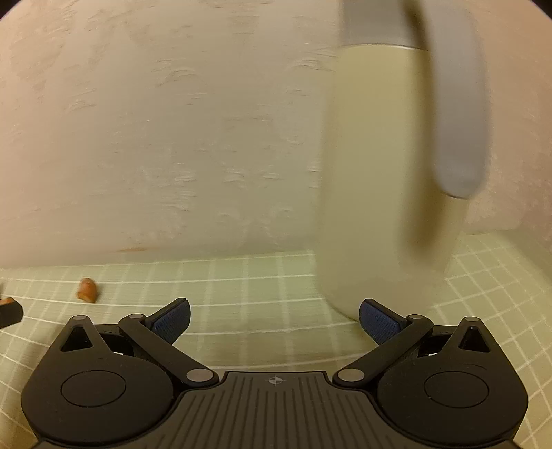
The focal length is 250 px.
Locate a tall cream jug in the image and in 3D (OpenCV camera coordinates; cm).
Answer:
(386, 193), at (6.7, -2.7, 14.4)

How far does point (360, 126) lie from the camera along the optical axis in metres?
0.139

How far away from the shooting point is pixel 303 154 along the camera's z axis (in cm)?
26.6

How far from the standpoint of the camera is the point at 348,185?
164 millimetres

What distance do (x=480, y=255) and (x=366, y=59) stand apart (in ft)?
1.008

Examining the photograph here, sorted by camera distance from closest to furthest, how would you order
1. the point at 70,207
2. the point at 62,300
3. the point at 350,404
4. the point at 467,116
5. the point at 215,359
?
the point at 350,404 < the point at 467,116 < the point at 215,359 < the point at 62,300 < the point at 70,207

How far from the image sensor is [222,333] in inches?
8.42

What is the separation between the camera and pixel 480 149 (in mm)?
76

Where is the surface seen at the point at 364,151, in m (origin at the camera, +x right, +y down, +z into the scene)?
(0.054, -0.052, 0.144)

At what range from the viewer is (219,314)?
232mm

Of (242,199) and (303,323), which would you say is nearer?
(303,323)

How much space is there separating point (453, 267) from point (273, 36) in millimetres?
328

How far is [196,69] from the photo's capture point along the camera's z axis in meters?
0.210

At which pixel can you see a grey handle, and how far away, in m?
[452,114], 0.075 m

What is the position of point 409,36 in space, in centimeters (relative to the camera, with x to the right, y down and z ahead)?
(7.5, -11.2, 9.6)

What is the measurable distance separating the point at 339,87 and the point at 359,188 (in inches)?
2.77

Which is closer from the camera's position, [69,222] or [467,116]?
[467,116]

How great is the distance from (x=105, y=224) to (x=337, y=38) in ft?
1.169

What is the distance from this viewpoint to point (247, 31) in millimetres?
192
